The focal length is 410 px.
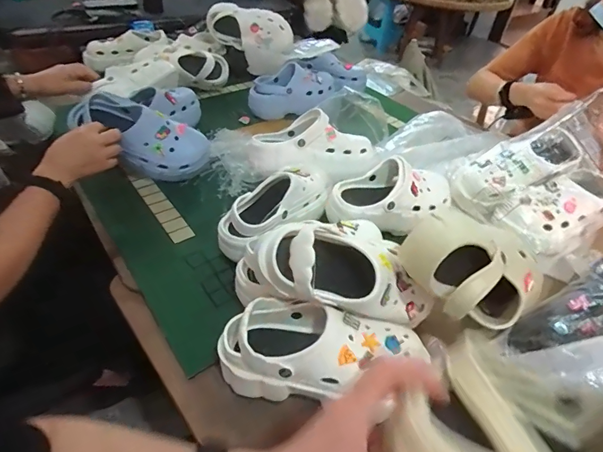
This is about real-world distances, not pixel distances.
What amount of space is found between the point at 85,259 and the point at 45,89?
0.42 m

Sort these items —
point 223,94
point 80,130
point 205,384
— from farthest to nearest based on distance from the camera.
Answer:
point 223,94, point 80,130, point 205,384

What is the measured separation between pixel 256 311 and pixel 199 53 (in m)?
0.81

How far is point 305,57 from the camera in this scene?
1109mm

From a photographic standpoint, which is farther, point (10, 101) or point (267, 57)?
point (267, 57)

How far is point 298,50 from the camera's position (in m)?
1.11

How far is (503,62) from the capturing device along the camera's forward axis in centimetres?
101.4

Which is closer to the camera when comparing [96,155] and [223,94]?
[96,155]

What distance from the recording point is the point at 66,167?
676mm

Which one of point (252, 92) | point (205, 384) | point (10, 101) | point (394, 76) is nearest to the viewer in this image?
point (205, 384)

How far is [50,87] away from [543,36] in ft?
3.66

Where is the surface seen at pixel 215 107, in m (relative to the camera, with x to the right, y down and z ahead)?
(-0.243, -0.334, 1.143)

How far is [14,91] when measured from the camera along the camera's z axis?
838 millimetres

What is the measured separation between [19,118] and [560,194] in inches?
41.26

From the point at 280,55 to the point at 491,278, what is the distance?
93.3cm

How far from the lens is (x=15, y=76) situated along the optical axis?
0.82 metres

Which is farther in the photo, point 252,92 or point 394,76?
point 394,76

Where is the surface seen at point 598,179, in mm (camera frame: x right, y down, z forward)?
(556, -87, 760)

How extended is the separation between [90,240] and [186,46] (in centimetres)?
67.3

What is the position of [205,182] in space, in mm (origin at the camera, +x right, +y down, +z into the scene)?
(-194, -88, 819)

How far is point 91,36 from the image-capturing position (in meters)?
1.15

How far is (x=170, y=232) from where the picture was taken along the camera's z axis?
70.6 cm

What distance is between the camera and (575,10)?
913 millimetres
